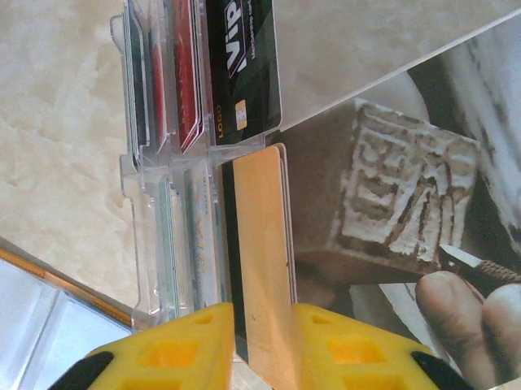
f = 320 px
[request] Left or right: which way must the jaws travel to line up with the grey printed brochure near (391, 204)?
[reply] Right
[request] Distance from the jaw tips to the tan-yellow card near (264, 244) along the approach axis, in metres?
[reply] Around 0.024 metres
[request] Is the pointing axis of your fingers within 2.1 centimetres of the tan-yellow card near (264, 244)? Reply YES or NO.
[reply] YES
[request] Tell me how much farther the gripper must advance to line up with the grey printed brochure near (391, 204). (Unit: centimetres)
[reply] Around 8.2 centimetres
